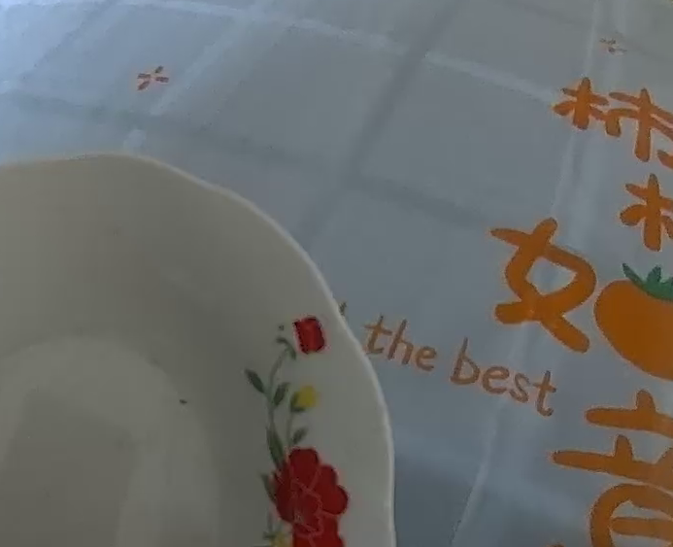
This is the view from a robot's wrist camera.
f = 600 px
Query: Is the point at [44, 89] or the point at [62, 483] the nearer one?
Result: the point at [62, 483]
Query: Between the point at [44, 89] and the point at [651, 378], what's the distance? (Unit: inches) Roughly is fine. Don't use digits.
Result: thirteen inches
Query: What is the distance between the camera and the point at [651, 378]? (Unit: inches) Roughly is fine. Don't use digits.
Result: eight inches
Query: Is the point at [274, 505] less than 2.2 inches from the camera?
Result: no
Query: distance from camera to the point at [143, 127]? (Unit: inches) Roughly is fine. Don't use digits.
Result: eleven inches
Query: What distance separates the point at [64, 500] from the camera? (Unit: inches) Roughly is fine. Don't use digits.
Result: six inches
